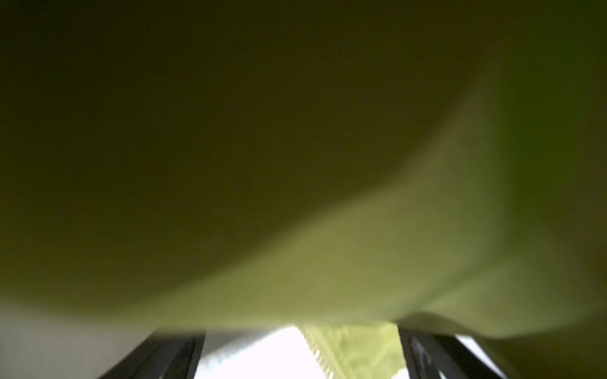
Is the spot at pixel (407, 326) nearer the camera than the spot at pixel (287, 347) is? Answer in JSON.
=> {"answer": true}
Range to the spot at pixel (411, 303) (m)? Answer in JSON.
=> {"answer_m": 0.068}
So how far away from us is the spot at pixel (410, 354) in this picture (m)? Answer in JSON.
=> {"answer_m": 0.084}
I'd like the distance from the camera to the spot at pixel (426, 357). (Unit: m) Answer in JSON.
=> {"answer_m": 0.076}
